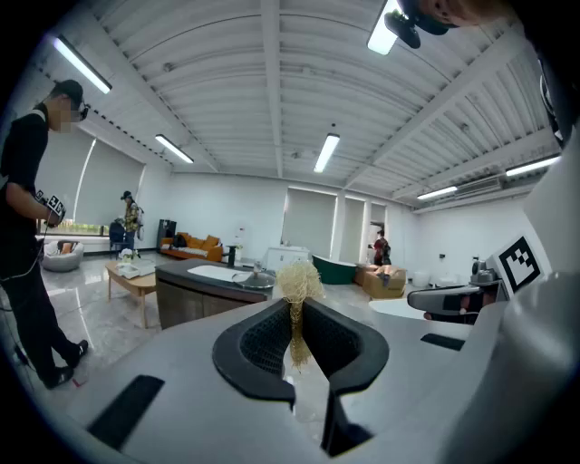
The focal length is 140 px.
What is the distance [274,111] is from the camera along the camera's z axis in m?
1.522

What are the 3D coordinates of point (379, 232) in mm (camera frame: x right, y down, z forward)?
(2502, 48, 3710)

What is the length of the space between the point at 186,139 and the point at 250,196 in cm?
218.3

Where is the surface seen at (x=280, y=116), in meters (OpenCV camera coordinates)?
(-0.219, -1.752, 1.740)

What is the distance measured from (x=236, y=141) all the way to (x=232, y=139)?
105 mm

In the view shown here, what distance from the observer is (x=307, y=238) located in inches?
156.32

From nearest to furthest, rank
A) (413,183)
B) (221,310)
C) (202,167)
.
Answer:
1. (221,310)
2. (413,183)
3. (202,167)

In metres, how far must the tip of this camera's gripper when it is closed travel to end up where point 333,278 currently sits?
3.460

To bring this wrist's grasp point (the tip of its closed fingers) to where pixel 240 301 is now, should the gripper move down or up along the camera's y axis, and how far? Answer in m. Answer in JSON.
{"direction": "down", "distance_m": 0.339}

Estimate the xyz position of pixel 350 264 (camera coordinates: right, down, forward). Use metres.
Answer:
(1.473, 0.889, 3.458)

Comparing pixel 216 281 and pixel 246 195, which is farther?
pixel 246 195

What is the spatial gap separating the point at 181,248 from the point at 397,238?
656.2cm

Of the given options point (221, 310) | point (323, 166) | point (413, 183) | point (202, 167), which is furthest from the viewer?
point (202, 167)

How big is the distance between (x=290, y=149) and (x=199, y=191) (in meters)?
3.050

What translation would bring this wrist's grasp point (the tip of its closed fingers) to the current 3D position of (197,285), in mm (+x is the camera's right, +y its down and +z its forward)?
(-572, 266, 556)

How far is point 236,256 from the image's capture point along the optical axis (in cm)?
270.8

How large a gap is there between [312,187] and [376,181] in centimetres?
188.3

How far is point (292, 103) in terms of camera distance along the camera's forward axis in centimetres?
151.8

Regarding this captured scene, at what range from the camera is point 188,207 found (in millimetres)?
3610

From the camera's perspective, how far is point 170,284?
657 mm

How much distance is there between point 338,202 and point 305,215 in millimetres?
1094

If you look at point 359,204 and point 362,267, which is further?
point 359,204

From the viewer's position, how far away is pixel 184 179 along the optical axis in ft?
11.890

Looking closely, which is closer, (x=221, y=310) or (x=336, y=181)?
(x=221, y=310)

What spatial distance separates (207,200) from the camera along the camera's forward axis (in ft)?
12.114

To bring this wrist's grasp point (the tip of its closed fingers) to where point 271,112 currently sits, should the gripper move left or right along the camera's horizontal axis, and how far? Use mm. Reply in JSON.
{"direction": "left", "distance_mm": 331}

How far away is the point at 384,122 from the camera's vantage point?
4.963 ft
